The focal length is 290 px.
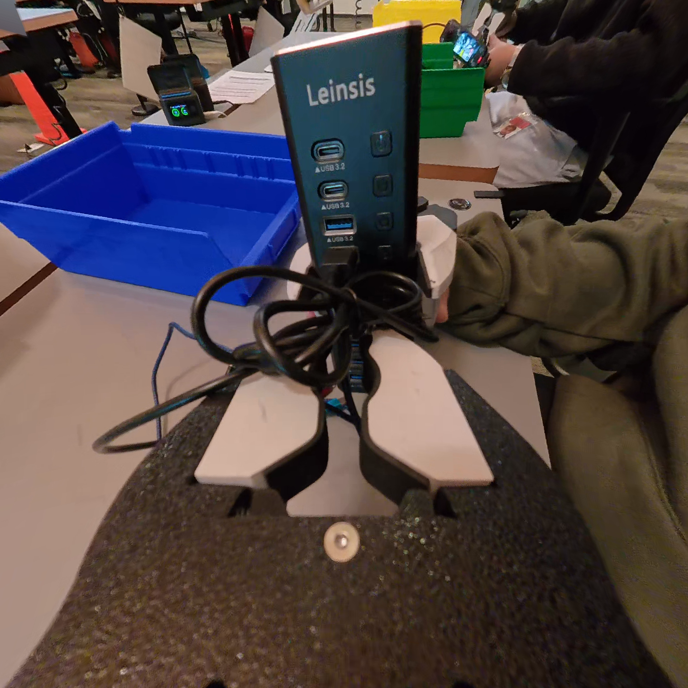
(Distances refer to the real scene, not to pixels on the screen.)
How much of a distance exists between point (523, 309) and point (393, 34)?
22.7cm

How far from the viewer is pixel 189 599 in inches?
1.67

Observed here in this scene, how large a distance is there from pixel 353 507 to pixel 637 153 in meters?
1.176

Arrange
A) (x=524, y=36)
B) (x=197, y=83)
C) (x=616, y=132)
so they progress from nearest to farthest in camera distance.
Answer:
1. (x=197, y=83)
2. (x=616, y=132)
3. (x=524, y=36)

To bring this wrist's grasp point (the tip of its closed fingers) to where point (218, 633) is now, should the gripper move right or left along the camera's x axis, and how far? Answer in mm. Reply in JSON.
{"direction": "left", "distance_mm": 17}

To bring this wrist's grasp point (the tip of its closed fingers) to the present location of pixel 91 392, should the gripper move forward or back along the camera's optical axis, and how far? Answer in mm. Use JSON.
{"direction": "forward", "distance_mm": 130}

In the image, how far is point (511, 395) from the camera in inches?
10.32

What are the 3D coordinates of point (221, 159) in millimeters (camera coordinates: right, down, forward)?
(-169, -255, 400)

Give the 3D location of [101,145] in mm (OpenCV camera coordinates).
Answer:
(-333, -273, 397)

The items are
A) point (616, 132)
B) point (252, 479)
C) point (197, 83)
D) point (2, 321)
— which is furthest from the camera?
point (616, 132)

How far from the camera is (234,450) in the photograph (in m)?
0.068

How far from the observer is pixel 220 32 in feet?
15.900

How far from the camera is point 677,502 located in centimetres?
16.6

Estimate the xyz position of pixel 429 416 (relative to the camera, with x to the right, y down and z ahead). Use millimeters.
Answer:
(23, 19, 77)

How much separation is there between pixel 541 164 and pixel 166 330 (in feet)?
3.394

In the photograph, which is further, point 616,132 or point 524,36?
point 524,36

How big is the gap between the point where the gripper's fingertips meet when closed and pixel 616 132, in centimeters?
99.0

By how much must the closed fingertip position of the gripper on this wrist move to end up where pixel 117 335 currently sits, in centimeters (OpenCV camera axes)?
(-24.6, 0.1, 17.0)

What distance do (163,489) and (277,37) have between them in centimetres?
443.5

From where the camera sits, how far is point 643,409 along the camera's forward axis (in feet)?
0.776

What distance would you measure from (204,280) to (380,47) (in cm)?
26.8

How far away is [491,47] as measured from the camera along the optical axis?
0.681 metres

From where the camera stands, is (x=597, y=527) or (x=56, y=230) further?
(x=56, y=230)

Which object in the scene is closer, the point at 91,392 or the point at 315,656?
the point at 315,656

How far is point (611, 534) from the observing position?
0.183 m

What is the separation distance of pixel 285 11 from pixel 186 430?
4977mm

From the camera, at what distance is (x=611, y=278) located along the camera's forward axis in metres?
0.247
